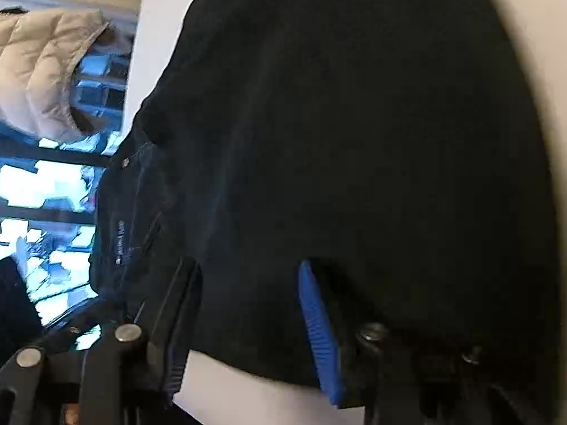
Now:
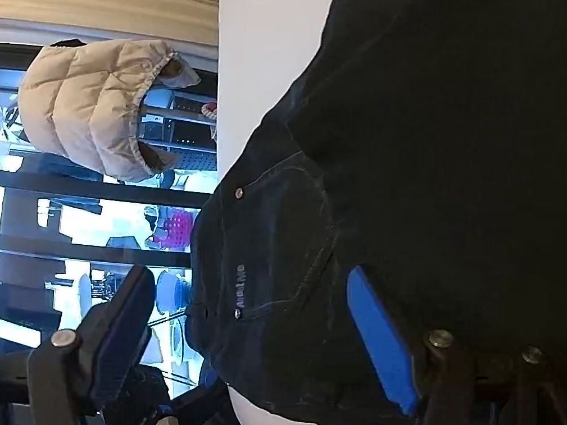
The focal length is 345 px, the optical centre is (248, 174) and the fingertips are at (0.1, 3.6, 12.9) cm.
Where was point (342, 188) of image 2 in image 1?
[169, 166]
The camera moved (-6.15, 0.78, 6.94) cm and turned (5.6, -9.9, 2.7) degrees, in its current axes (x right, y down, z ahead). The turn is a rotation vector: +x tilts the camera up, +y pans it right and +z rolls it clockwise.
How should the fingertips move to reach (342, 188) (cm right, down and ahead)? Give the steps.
Same point in image 1: (169, 166)
Lens distortion: small
With the camera's turn undone = (169, 166) rotated by (-5.6, 9.9, -2.7) degrees = (230, 202)
Parallax in x = 230 - 342 = -112 px
Pixels from centre = 230 - 248 = -18 px
Depth = (focal length * move right - pixels from centre * move ahead) / parallax = (345 * (-6.15) - (-18) * 6.94) / (-112) = (-2121.75 - (-124.92)) / (-112) = -1996.83 / (-112) = 17.8 cm
Right of the camera = (x - centre x) * depth / focal length = (342 - 248) * 17.8 / 345 = 4.8 cm
Down from the camera = (y - centre y) * depth / focal length = (188 - 174) * 17.8 / 345 = 0.7 cm
From the fingertips = (right, down, depth) - fingertips = (4.8, 0.7, 17.8) - (0.1, 3.6, 12.9) = (4.7, -2.9, 4.9) cm
Between the fingers? no
